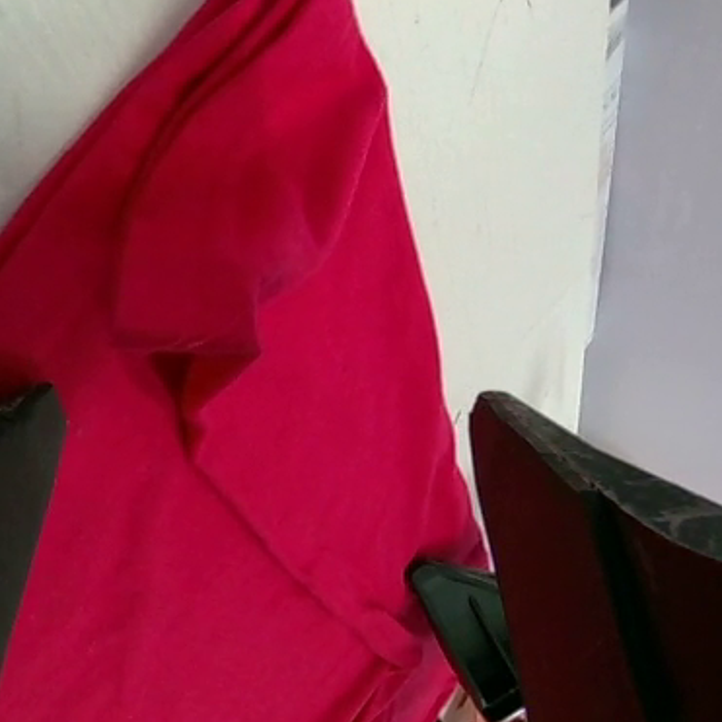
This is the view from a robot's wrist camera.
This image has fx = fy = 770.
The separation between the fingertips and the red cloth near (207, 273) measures 2.8 cm.
